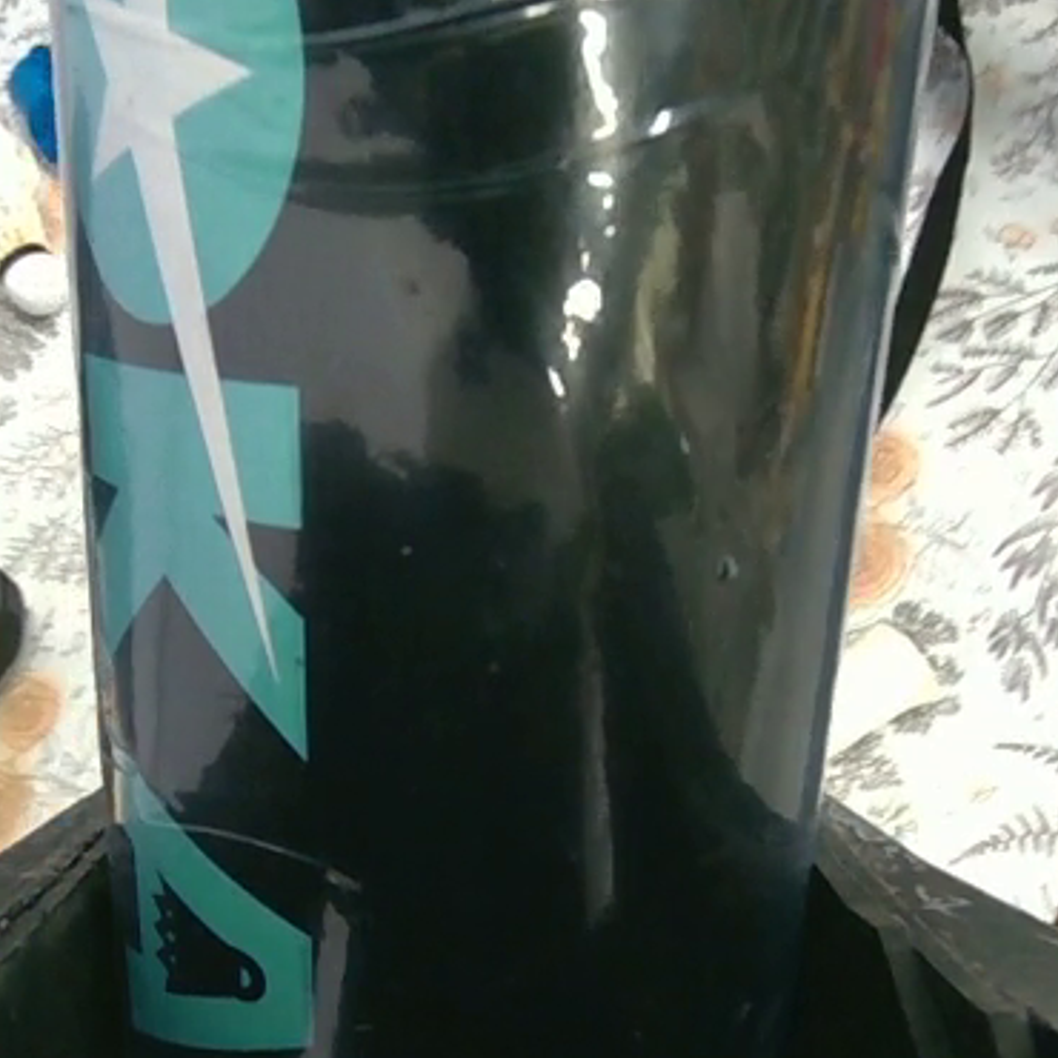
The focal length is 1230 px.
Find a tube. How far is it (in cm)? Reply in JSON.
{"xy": [487, 175], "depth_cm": 7.0}
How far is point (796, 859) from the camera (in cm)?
9.6
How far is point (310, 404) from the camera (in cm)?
7.5
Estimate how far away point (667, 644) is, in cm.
8.1
